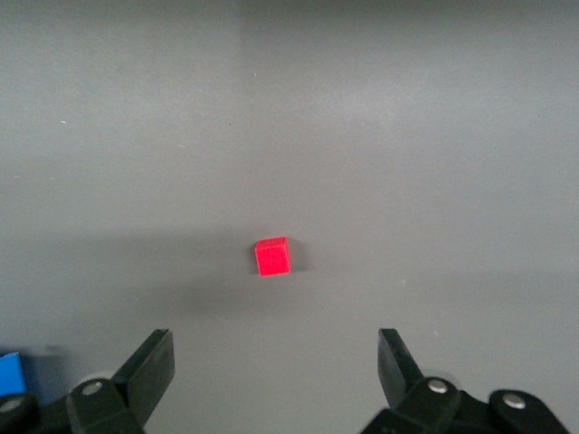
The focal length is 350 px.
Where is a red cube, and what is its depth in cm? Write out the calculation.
Pixel: (272, 252)
Edge pixels: (270, 238), (275, 275)
Size in the image = √((275 - 270)² + (275 - 238)²) = 37 px
True size ≈ 4.5 cm
Depth = focal length · true size / size in the image = 350 · 4.5 / 37 = 42.6 cm
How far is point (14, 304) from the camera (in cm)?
45.5
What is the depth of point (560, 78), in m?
0.397
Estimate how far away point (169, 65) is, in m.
0.396
